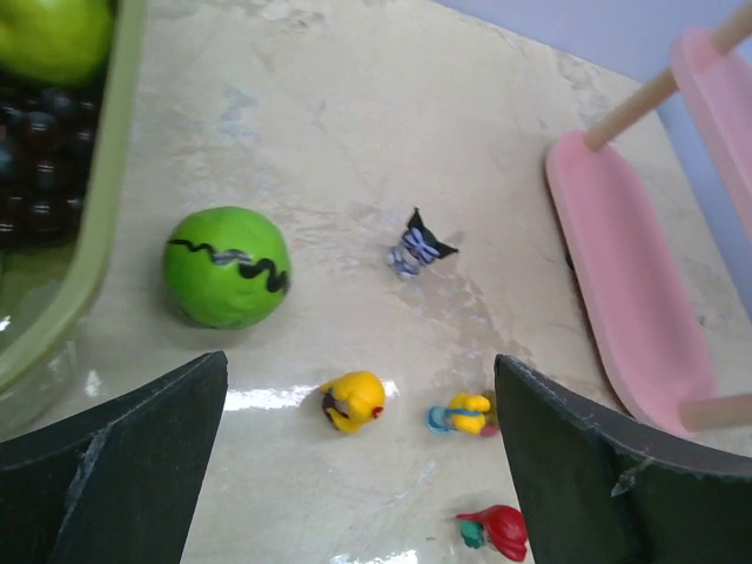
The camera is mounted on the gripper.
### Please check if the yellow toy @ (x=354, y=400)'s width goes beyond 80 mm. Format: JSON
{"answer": false}

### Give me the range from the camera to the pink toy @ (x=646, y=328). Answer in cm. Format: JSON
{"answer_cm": 51.6}

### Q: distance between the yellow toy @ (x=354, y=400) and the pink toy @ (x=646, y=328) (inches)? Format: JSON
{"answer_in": 15.2}

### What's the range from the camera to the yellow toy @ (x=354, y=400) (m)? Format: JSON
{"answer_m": 0.298}

